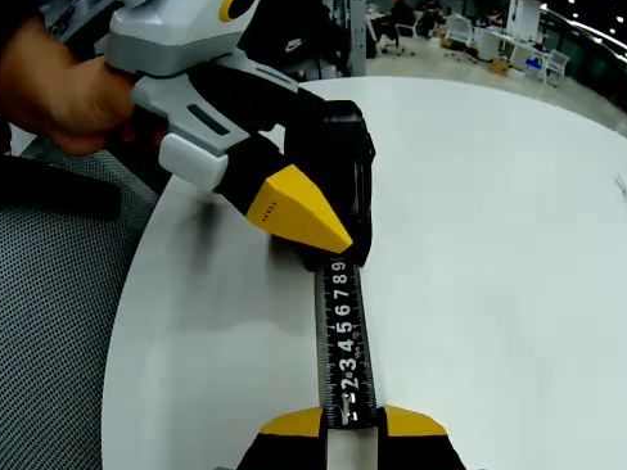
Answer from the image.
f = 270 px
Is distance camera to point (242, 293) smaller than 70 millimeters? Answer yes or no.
No
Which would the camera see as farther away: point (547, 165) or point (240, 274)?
point (547, 165)
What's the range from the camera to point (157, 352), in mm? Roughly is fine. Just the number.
150
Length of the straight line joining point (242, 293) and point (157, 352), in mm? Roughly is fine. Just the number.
75
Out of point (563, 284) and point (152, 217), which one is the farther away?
point (152, 217)
